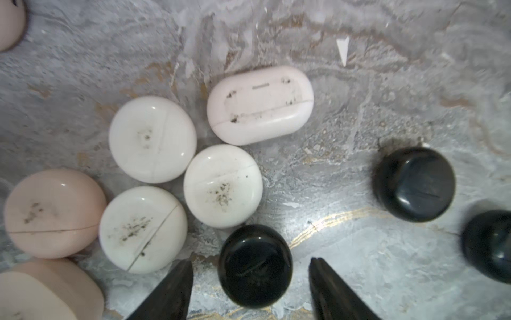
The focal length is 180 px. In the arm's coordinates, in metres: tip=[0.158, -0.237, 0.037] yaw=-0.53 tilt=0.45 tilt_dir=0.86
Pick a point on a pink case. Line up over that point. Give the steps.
Pink case: at (46, 291)
Where the gripper would land: (250, 258)
Offset right in the image ≈ -0.111 m
Offset up in the image ≈ -0.015 m
Image right, in the arm's axes = (cos(yaw), sin(yaw)) = (cos(-0.53), sin(-0.53)) = (0.863, -0.506)
Image up, in the arm's axes = (-sin(yaw), cos(yaw)) = (0.506, 0.863)
Move = offset right × image right + offset up × image up = -0.111 × (0.863, -0.506) + (-0.015) × (0.506, 0.863) = (-0.103, 0.043) m
Goal = tip + move = (0.158, -0.237) + (-0.103, 0.043) = (0.055, -0.194) m
Length of the move = √((-0.103)² + 0.043²) = 0.112 m
Already lined up (within 0.02 m)? 0.112 ≥ 0.02, so no
